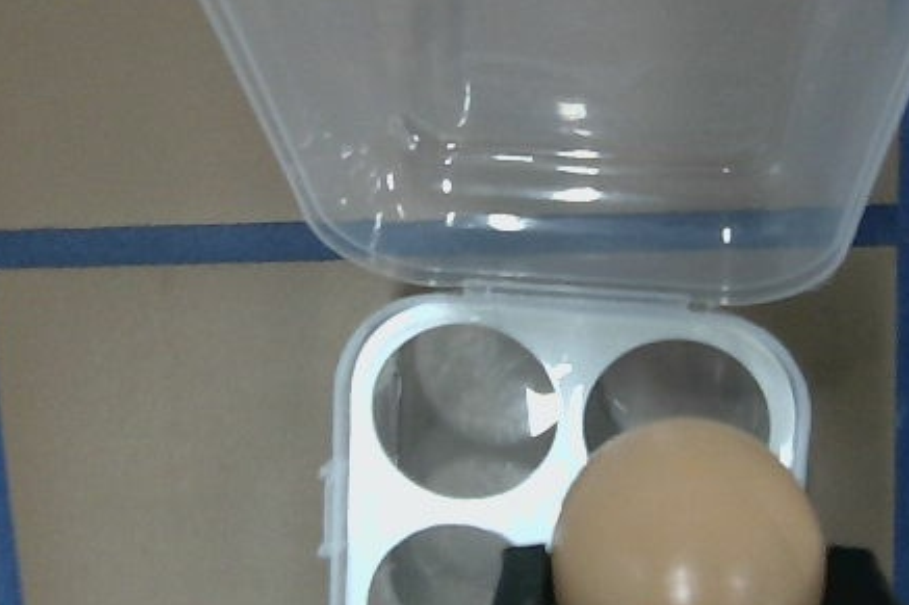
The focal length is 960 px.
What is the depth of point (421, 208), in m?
0.23
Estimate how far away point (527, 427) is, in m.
0.22
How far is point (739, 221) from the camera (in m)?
0.23
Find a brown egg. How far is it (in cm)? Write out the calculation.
Pixel: (691, 551)
Edges: (554, 573), (824, 573)
Apparent size = 824 - 554 = 270 px
Real size ≈ 3.9 cm
Distance from the camera = focal length · real size / apparent size = 960 · 3.9 / 270 = 13.9 cm
